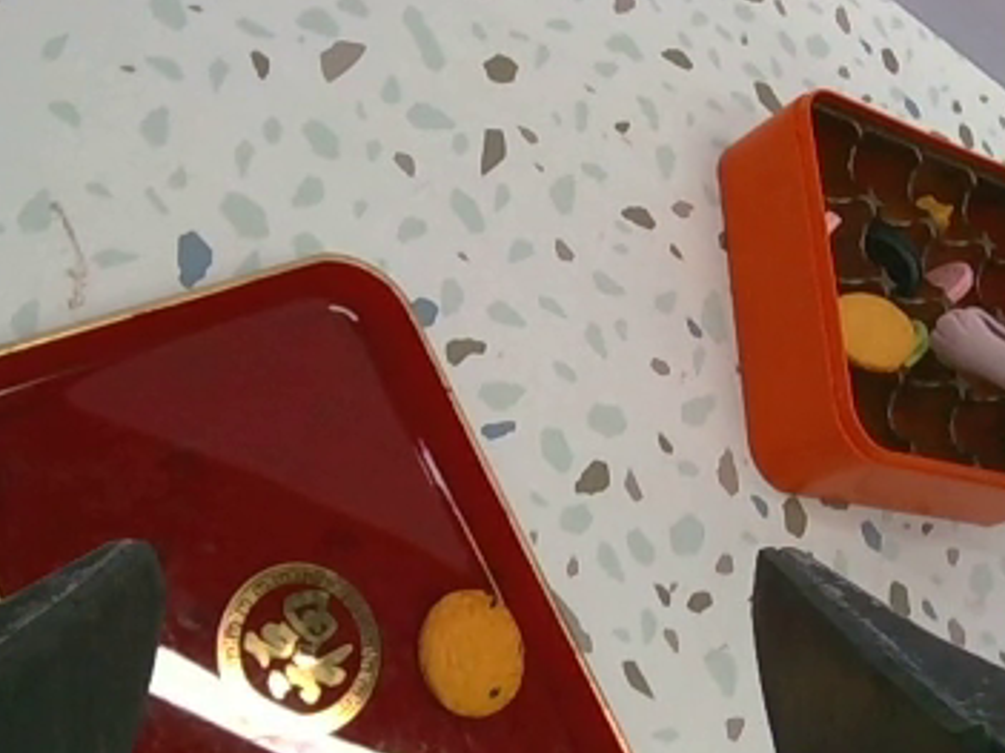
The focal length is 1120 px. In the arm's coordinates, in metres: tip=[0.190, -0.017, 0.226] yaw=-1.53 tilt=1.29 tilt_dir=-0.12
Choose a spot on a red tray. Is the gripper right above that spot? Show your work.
Red tray: at (264, 428)
Spot straight below the gripper: (98, 731)
Offset right in the picture ≈ 0.040 m
Offset up in the picture ≈ 0.102 m
Picture right, in the arm's axes = (cos(yaw), sin(yaw)) = (cos(-1.53), sin(-1.53)) = (0.041, -0.999)
Picture up, in the arm's axes = (-sin(yaw), cos(yaw)) = (0.999, 0.041)
Move = offset right × picture right + offset up × picture up = 0.040 × (0.041, -0.999) + 0.102 × (0.999, 0.041) = (0.104, -0.036) m
Target = tip + move = (0.190, -0.017) + (0.104, -0.036) = (0.294, -0.053) m
Length of the move = √(0.104² + (-0.036)²) = 0.110 m
Lined up (within 0.02 m)? 0.110 ≥ 0.02, so no
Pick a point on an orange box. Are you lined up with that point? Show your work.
Orange box: at (929, 442)
Spot straight below the gripper: (98, 731)
Offset right in the picture ≈ 0.341 m
Offset up in the picture ≈ 0.145 m
Picture right, in the arm's axes = (cos(yaw), sin(yaw)) = (cos(-1.53), sin(-1.53)) = (0.041, -0.999)
Picture up, in the arm's axes = (-sin(yaw), cos(yaw)) = (0.999, 0.041)
Move = offset right × picture right + offset up × picture up = 0.341 × (0.041, -0.999) + 0.145 × (0.999, 0.041) = (0.159, -0.335) m
Target = tip + move = (0.190, -0.017) + (0.159, -0.335) = (0.349, -0.352) m
Length of the move = √(0.159² + (-0.335)²) = 0.371 m
Lined up (within 0.02 m)? 0.371 ≥ 0.02, so no
